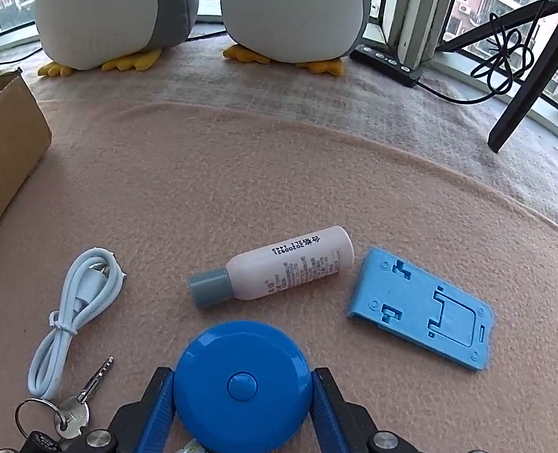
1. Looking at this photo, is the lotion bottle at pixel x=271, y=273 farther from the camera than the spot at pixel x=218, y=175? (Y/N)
N
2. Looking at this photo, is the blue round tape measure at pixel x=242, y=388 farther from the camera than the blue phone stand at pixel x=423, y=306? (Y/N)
N
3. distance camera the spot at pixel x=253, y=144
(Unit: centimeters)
The depth is 20.3 centimeters.
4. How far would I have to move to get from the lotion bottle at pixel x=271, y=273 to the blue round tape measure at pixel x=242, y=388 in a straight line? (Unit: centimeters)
About 4.9 centimeters, straight-line.
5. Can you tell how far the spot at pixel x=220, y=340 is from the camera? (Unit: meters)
Its depth is about 0.106 meters.
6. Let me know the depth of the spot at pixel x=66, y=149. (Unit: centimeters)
It's roughly 19.9 centimeters from the lens.
